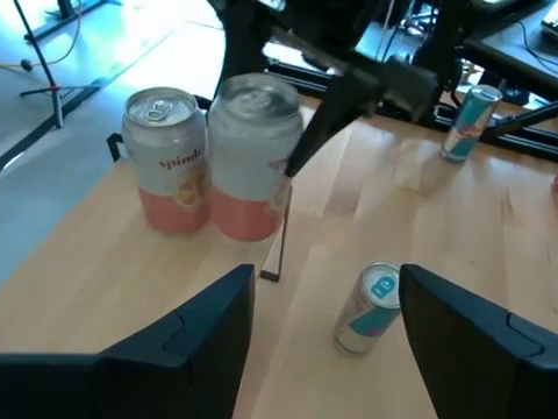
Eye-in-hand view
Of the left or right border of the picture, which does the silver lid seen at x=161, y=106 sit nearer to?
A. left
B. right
A
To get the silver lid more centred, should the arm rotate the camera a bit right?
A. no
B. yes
A
